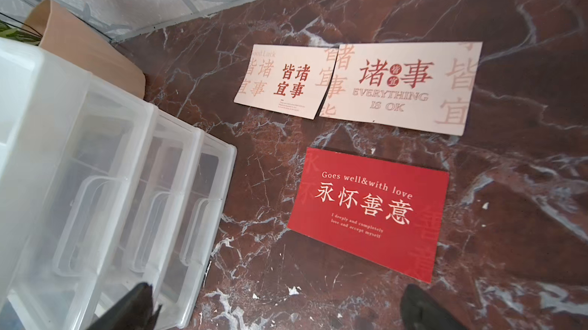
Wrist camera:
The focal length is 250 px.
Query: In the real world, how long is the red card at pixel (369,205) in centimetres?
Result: About 14.4 centimetres, I think.
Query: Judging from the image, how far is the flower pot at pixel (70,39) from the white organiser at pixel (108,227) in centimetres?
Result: Best guess: 33.4 centimetres.
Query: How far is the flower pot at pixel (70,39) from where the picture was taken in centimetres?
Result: Estimated at 41.4 centimetres.
